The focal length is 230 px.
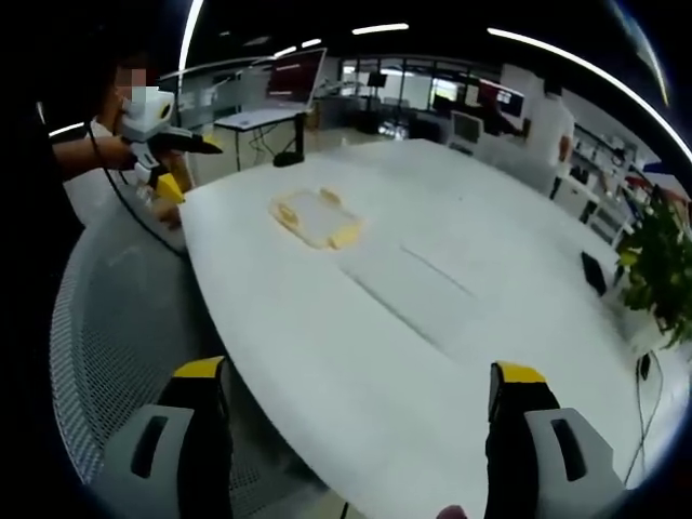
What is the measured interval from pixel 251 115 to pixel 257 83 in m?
4.67

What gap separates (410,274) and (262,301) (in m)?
0.21

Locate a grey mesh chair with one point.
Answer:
(119, 346)

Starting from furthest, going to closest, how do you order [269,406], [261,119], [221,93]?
[221,93] > [261,119] > [269,406]

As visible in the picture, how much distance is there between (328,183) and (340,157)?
0.22 m

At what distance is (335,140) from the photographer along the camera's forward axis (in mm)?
3590

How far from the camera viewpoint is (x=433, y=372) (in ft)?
0.71

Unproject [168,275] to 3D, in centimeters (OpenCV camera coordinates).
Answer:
(-28.6, 1.8, 26.5)

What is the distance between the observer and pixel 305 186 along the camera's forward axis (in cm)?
50.9

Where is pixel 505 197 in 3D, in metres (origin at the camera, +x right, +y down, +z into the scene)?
(0.495, -0.217, 0.612)

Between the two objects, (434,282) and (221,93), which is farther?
(221,93)

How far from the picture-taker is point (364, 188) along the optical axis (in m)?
0.52

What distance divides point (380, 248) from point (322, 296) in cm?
12.9

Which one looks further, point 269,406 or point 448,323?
point 448,323

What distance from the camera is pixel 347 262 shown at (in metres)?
0.33

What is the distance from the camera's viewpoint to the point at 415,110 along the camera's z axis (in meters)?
3.70

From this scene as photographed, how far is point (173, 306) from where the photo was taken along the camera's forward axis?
0.812 feet

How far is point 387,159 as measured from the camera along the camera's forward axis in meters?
0.71
